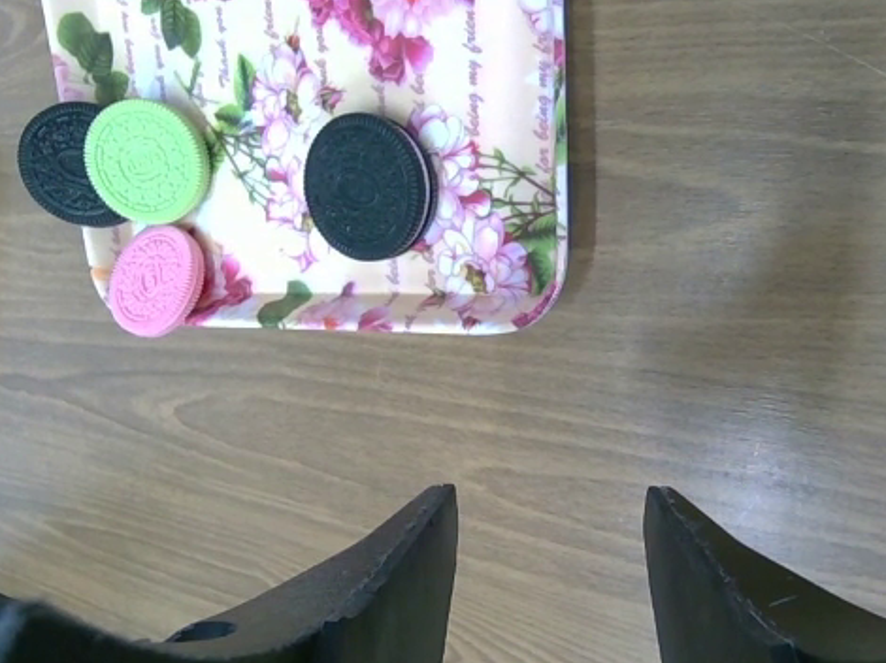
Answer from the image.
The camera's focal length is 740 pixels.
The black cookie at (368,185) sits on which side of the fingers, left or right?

left

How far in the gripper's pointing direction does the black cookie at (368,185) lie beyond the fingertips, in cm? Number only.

11.9

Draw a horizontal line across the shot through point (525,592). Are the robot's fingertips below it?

no

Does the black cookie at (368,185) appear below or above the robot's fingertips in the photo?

above

